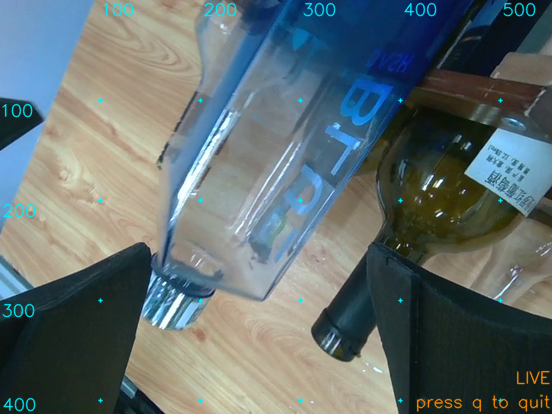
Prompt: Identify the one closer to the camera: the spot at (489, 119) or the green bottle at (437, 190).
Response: spot at (489, 119)

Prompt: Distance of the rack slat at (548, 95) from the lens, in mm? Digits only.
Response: 100

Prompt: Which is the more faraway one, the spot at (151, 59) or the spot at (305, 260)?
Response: spot at (151, 59)

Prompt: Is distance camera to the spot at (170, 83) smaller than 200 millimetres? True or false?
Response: False

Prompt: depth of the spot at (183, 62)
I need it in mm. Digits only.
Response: 424

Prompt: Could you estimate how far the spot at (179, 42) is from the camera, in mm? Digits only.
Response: 424

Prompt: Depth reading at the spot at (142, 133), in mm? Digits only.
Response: 446

